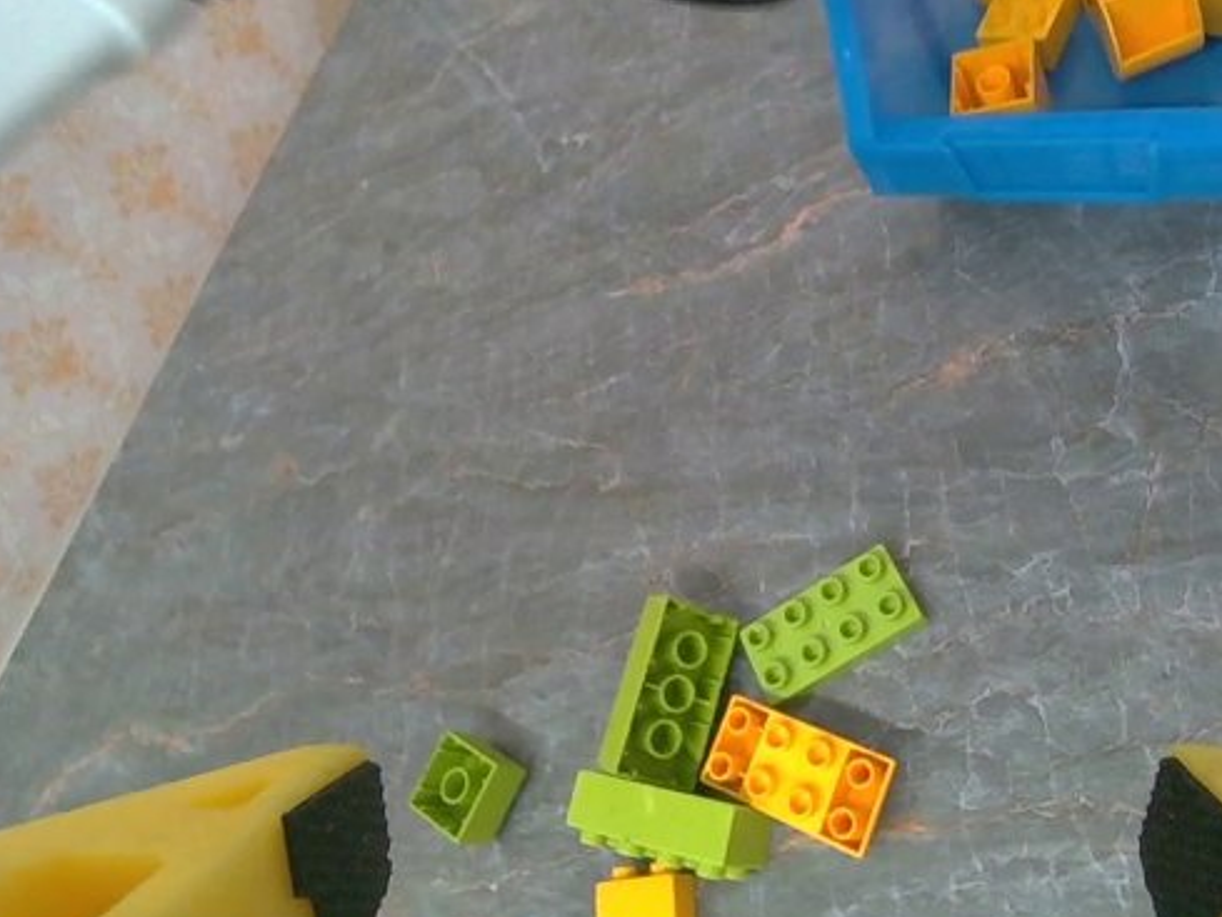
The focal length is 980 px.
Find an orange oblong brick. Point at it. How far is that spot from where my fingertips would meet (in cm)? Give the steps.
Where the fingertips would meet: at (763, 791), depth ~ 9.3 cm
Orange oblong brick: at (803, 775), depth ~ 32.2 cm
Ahead = object depth - fingertip depth = 32.2 - 9.3 = 22.9 cm
Right of the fingertips ~ 1.4 cm
Down from the fingertips ~ 8.1 cm
Total distance = sqrt(ahead**2 + right**2 + down**2) = sqrt(22.9**2 + 1.4**2 + 8.1**2) = 24.3 cm
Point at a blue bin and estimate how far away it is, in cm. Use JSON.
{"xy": [1190, 131], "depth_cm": 31.4}
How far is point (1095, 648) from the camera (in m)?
0.315
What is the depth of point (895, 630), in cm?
33.7
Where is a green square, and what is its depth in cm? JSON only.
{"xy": [468, 783], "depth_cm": 37.4}
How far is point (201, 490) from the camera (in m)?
0.565
